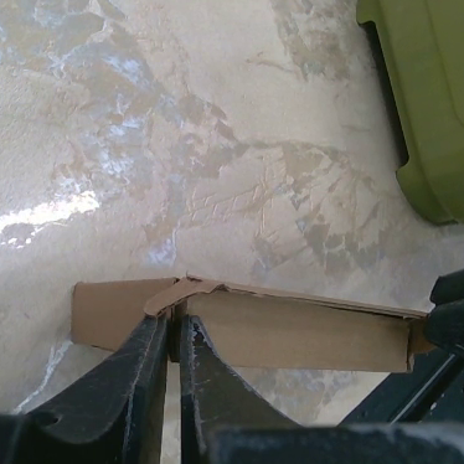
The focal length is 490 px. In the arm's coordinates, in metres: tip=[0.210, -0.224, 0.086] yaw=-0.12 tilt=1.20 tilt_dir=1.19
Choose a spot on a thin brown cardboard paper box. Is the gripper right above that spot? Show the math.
Thin brown cardboard paper box: pixel (268, 328)
Where the gripper would land: (108, 336)
Gap right in the image ≈ 0.040 m
Gap up in the image ≈ 0.001 m
Image right, in the arm's axes = (cos(yaw), sin(yaw)) = (cos(-0.12), sin(-0.12)) = (0.993, -0.120)
Image up, in the arm's axes = (-sin(yaw), cos(yaw)) = (0.120, 0.993)
Move = gap right * image right + gap up * image up = 0.040 * (0.993, -0.120) + 0.001 * (0.120, 0.993) = (0.040, -0.004) m
Target = tip + move = (0.210, -0.224) + (0.040, -0.004) = (0.250, -0.228) m
Distance to move = sqrt(0.040^2 + (-0.004)^2) = 0.040 m
Lined up (within 0.02 m)? 0.040 >= 0.02, so no
